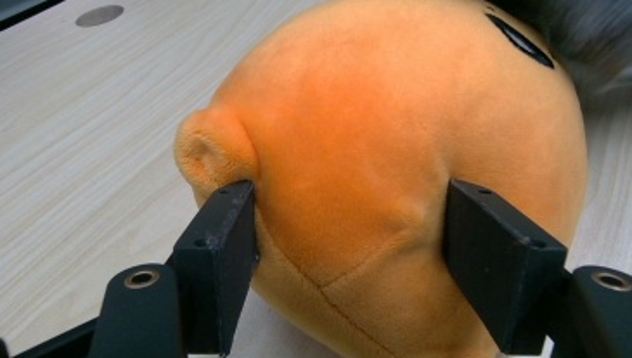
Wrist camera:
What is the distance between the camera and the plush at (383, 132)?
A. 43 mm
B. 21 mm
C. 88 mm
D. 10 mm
C
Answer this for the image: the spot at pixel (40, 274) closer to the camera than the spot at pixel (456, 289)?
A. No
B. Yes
A
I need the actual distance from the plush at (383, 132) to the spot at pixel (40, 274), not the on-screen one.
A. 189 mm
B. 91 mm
A
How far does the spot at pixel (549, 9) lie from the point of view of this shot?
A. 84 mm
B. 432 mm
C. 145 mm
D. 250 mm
C
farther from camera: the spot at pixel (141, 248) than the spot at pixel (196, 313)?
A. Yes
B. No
A
